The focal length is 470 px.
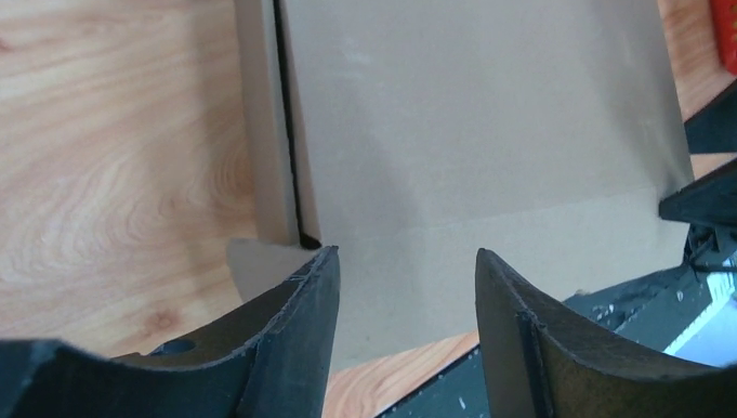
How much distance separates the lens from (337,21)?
19.4 centimetres

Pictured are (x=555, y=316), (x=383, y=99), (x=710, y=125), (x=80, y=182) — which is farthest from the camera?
(x=710, y=125)

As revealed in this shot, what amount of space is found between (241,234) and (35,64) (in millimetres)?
117

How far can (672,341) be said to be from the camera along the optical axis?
0.414 m

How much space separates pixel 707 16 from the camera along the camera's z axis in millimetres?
424

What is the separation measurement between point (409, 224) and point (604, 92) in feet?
0.476

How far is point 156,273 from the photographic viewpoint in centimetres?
24.0

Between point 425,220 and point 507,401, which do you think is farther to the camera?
point 425,220

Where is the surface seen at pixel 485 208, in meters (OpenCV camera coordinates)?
(0.056, 0.000, 0.218)

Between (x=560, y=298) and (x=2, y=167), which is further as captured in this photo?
(x=560, y=298)

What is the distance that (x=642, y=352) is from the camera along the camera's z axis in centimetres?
7.0

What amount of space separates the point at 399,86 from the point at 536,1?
0.326 ft

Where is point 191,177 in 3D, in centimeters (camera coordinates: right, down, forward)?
(-8.9, -1.6, 24.4)

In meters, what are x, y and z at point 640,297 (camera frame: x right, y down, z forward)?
(0.241, 0.079, 0.394)

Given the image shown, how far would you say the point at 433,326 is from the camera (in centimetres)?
21.6

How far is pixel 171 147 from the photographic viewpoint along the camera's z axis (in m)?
0.240

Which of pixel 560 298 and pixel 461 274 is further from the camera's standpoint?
pixel 560 298

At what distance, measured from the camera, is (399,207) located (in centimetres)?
20.0

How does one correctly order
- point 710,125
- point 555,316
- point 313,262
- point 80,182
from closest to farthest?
point 555,316
point 313,262
point 80,182
point 710,125

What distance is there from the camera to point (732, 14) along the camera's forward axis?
0.412m

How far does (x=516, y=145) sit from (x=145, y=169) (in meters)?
0.182

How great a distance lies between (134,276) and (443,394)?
20.3cm

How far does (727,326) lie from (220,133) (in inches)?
20.63
